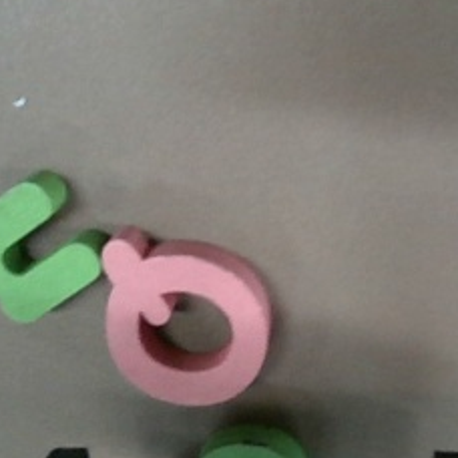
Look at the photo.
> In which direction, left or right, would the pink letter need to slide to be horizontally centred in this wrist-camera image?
Right.
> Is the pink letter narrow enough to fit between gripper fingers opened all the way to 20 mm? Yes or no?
No.
